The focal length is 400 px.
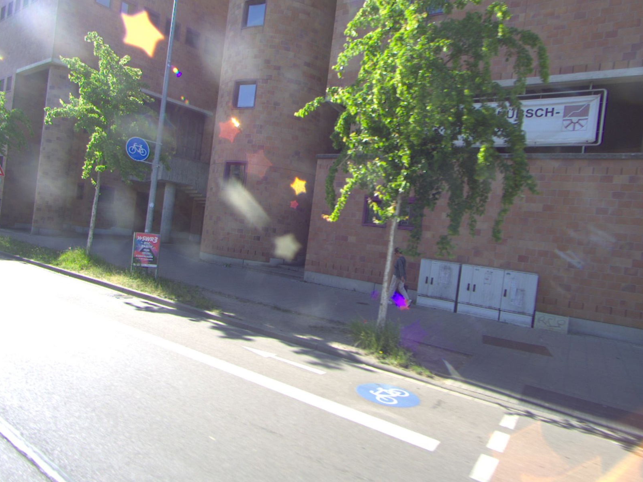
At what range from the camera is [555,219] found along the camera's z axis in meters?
10.5

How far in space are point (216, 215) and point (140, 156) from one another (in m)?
6.54

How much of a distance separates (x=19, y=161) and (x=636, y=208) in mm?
28786

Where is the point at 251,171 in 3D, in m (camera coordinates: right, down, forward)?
(-2.89, -2.76, 16.54)

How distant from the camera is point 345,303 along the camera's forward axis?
1089cm

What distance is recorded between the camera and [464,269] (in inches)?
441

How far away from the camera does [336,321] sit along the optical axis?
27.7ft

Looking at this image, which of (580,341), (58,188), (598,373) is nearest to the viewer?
(598,373)

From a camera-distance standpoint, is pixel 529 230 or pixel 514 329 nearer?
pixel 514 329

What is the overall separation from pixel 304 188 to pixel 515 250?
351 inches

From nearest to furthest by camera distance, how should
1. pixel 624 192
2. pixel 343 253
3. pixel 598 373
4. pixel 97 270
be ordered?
pixel 598 373
pixel 624 192
pixel 97 270
pixel 343 253

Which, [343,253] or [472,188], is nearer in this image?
[472,188]

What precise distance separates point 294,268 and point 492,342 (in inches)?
368

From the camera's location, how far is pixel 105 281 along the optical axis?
10.2 m

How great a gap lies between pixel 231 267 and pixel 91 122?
276 inches

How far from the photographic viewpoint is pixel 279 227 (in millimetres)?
16579

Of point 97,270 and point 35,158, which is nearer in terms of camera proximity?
point 97,270

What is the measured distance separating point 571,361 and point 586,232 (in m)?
4.42

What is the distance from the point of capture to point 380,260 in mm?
13039

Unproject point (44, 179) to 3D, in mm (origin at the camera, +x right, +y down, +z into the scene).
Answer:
(-14059, -2988, 20629)

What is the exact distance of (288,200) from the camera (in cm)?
1666

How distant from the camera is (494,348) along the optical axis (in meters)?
7.49

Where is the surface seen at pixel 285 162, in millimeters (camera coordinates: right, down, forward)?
(-1493, -3133, 16572)
